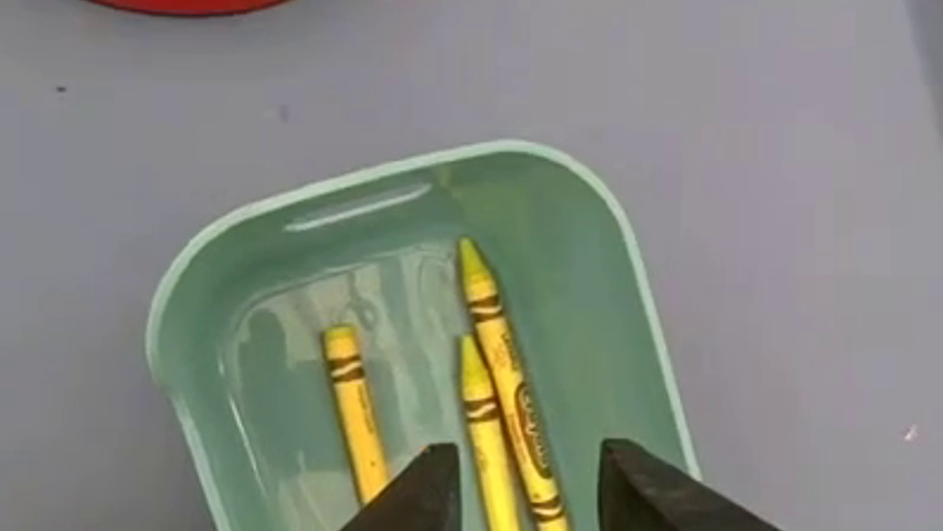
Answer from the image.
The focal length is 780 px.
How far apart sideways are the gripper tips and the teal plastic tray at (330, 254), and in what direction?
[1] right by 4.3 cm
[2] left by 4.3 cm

2

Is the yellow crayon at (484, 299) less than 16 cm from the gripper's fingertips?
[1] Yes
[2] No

1

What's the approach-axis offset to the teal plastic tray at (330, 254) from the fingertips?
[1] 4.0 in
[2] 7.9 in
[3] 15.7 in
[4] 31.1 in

1

